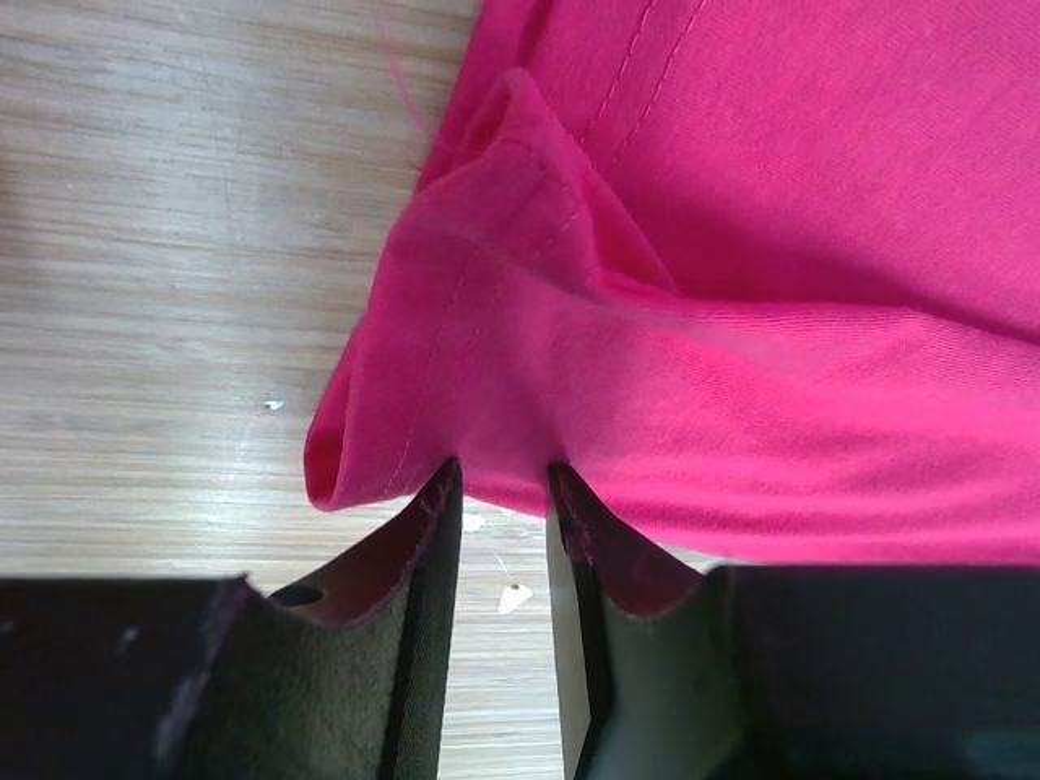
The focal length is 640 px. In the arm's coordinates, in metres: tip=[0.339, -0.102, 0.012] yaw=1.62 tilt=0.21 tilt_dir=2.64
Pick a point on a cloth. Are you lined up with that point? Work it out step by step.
Cloth: at (712, 251)
Where the gripper would land: (507, 471)
Error right in the picture ~ 0.038 m
Error up in the picture ~ 0.055 m
Picture right, in the arm's axes = (cos(yaw), sin(yaw)) = (cos(1.62), sin(1.62)) = (-0.049, 0.999)
Picture up, in the arm's axes = (-sin(yaw), cos(yaw)) = (-0.999, -0.049)
Move = error right * picture right + error up * picture up = 0.038 * (-0.049, 0.999) + 0.055 * (-0.999, -0.049) = (-0.057, 0.035) m
Target = tip + move = (0.339, -0.102) + (-0.057, 0.035) = (0.282, -0.067) m
Length of the move = sqrt((-0.057)**2 + 0.035**2) = 0.067 m
Lined up (within 0.02 m)? 0.067 >= 0.02, so no
